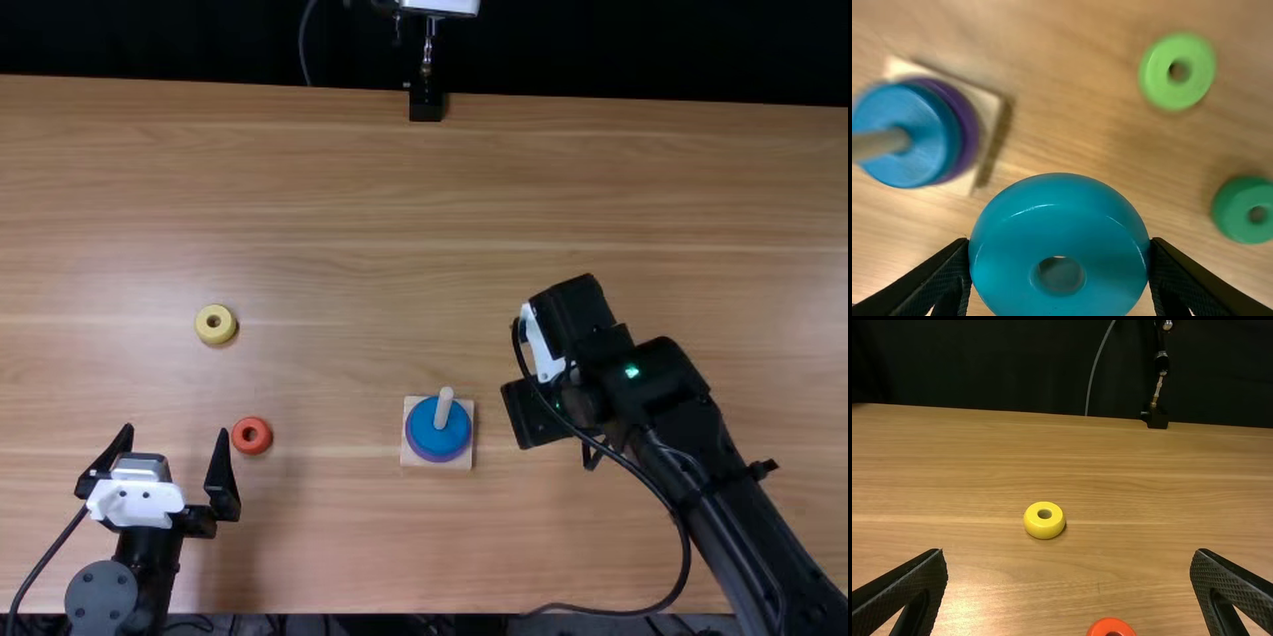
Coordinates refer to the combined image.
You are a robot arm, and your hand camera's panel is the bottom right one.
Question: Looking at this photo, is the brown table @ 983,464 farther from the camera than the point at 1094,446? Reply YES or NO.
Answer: NO

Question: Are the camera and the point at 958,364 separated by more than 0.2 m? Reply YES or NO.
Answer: YES

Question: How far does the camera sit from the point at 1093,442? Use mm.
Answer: 505 mm

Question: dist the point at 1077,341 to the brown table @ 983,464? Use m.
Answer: 0.381 m

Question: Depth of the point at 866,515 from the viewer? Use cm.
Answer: 29.4 cm

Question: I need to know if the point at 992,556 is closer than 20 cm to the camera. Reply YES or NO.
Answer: NO

